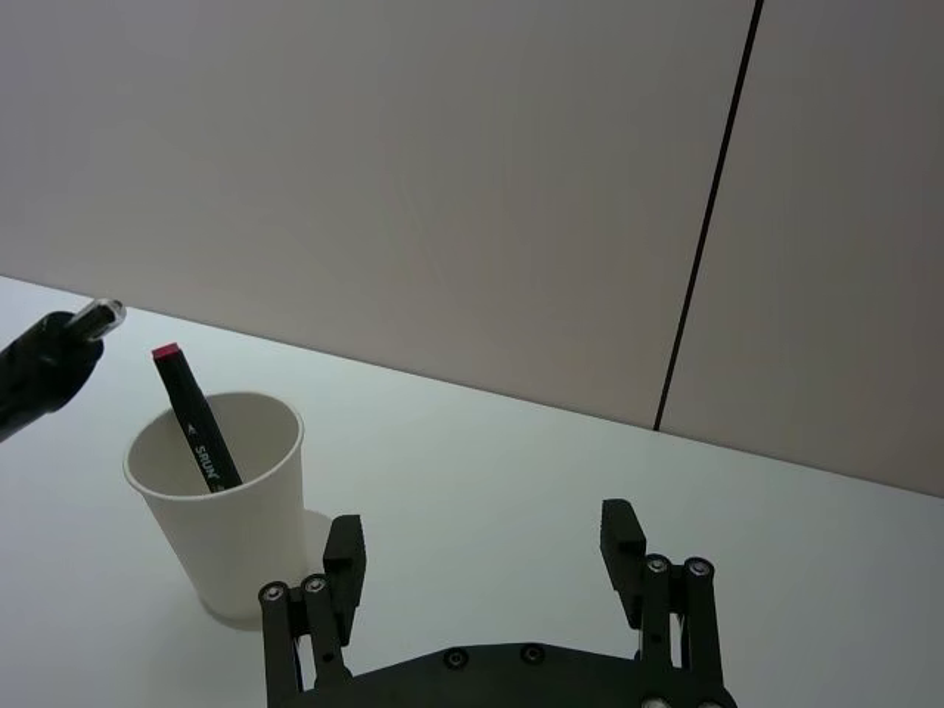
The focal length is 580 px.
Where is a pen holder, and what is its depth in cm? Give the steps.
Location: (238, 539)
Opposite edges: (168, 540), (299, 459)
Span in the image = sqrt((299 - 168)**2 + (540 - 459)**2) = 154 px
Physical span ~ 7.7 cm
Distance from the camera = focal length * physical span / span in the image = 580 * 7.7 / 154 = 29.0 cm
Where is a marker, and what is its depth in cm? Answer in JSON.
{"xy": [192, 409], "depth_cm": 31.9}
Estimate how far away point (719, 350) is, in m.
0.437
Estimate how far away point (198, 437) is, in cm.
32.0
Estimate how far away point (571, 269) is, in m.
0.448
